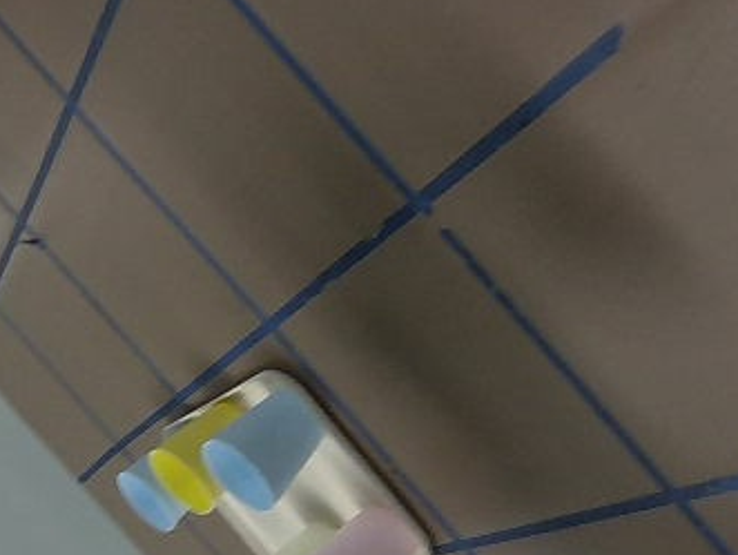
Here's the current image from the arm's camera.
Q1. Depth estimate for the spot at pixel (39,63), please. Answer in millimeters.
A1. About 805 mm.

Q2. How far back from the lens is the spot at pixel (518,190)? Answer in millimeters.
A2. About 576 mm.

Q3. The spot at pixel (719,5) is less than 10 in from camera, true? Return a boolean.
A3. False

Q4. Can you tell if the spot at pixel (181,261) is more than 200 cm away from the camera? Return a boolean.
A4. False

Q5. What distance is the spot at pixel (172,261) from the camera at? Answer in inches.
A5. About 34.0 in.

